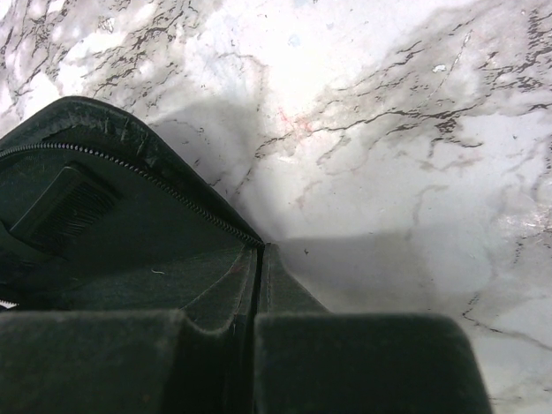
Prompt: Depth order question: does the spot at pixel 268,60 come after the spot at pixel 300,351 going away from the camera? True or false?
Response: true

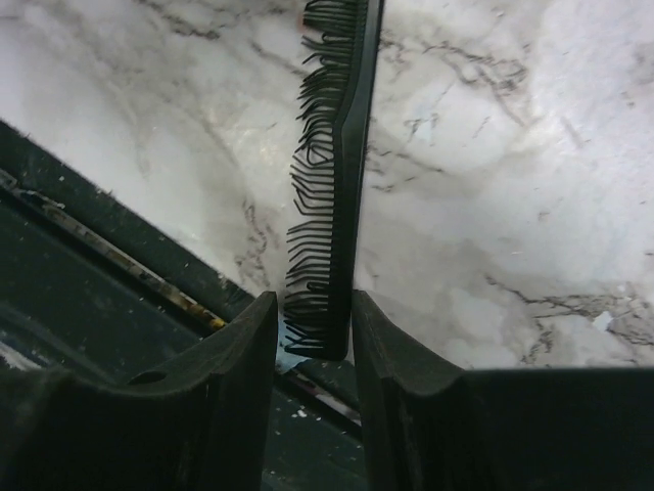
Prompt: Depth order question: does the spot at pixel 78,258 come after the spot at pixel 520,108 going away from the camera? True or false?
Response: true

